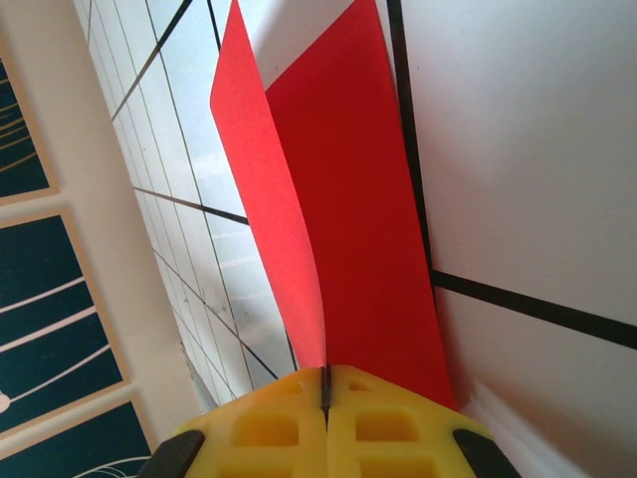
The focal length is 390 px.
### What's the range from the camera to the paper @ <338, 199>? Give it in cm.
9.7 centimetres

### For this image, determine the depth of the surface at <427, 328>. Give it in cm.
9.1 centimetres

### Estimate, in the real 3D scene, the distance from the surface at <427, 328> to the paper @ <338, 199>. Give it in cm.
3.7 centimetres

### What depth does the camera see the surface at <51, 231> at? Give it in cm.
59.4 centimetres

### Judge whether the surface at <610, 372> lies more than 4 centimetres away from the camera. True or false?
true

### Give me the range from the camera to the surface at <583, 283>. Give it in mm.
62 millimetres

